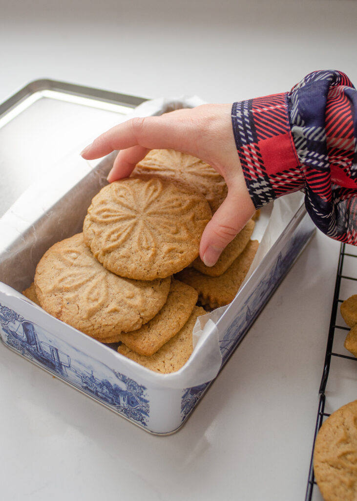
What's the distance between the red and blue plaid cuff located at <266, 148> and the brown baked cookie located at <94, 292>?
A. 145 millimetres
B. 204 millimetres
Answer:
A
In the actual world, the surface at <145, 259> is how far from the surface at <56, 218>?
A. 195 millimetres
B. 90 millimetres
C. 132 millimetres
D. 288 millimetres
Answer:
B
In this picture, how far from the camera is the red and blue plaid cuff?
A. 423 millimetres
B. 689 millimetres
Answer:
A
